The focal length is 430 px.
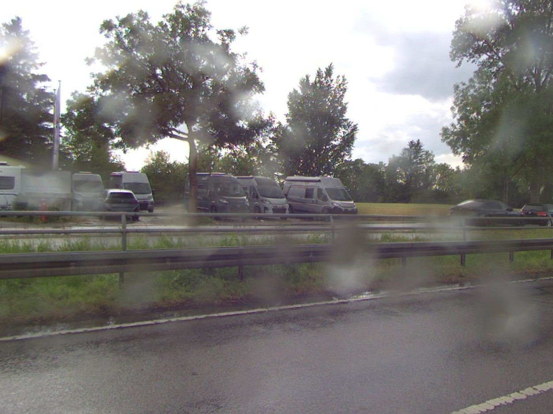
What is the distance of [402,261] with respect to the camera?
9.54 m

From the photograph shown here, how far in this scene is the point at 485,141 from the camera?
3982 centimetres

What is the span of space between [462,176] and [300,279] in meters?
33.9

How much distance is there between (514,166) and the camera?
38384 millimetres

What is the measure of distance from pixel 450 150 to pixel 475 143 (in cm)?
346

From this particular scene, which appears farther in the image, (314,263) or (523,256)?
(523,256)

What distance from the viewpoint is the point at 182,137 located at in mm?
21043

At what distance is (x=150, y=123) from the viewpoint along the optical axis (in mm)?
20330

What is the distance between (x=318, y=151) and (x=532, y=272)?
29720mm

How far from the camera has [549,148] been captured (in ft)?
123

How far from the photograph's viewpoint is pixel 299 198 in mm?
28519

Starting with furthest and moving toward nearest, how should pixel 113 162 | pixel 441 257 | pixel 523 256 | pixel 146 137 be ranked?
pixel 113 162 → pixel 146 137 → pixel 523 256 → pixel 441 257

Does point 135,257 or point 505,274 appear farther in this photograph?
point 505,274

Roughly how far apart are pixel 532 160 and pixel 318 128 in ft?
69.8

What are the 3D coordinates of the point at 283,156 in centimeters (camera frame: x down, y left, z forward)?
(-444, -66, 3949)

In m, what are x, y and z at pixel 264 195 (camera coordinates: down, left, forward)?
(-0.65, 0.71, 25.77)

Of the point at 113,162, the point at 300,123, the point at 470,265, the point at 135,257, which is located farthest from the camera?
the point at 113,162

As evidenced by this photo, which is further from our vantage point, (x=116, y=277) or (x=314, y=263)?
(x=314, y=263)

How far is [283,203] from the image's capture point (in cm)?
2598

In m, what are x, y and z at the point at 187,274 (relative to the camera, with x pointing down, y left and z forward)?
(1.10, 1.51, 7.36)

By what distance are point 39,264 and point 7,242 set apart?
2680 millimetres

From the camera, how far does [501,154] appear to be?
3575 centimetres

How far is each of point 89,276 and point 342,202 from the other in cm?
2027
